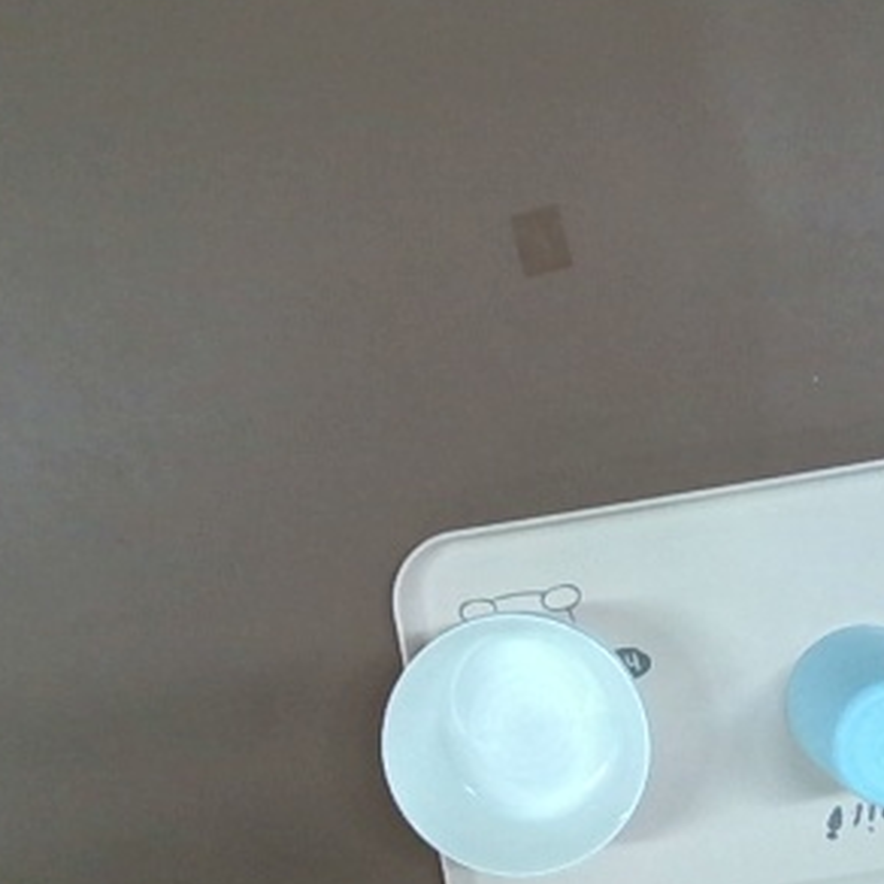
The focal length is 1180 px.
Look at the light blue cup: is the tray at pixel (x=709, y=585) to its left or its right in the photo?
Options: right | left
left

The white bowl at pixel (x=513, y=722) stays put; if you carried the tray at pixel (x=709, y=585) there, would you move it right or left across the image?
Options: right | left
left

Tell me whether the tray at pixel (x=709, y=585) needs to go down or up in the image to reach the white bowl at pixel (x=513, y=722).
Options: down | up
down

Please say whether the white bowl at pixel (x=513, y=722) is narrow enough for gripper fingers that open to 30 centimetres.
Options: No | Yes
Yes

